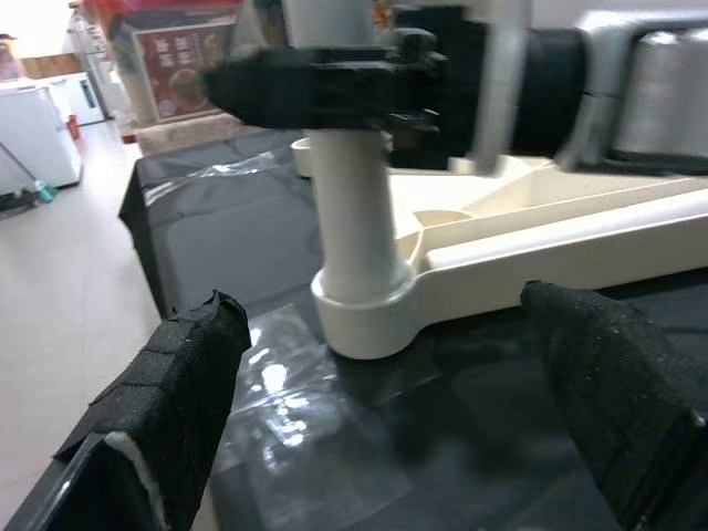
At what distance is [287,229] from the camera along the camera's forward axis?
1.298ft

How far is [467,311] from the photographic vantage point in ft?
0.803

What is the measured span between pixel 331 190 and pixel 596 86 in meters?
0.107

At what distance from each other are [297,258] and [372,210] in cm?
15.5

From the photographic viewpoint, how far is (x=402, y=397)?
209mm

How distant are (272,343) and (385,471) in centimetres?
10.8

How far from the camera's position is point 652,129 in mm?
143

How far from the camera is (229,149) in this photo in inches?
26.93

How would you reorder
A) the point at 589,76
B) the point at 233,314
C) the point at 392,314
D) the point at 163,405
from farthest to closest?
1. the point at 392,314
2. the point at 589,76
3. the point at 233,314
4. the point at 163,405

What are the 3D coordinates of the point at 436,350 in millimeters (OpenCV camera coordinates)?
(41, 43, 234)

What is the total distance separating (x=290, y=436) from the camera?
0.198 m

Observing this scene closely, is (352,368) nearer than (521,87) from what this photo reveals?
No

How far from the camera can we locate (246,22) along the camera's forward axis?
39.65 inches

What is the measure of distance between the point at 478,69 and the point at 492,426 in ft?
0.455

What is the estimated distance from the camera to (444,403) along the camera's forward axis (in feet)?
0.663

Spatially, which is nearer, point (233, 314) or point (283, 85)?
point (233, 314)

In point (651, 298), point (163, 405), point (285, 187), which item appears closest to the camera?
point (163, 405)

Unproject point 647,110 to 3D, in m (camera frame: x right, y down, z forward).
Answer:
(0.091, -0.050, 0.142)

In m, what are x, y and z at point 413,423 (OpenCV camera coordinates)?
(0.024, 0.068, 0.195)

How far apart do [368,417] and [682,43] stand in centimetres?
17.5

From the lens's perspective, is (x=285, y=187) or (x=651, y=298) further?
(x=285, y=187)

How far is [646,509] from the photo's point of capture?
0.066m

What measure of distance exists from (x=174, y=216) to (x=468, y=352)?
0.350 metres
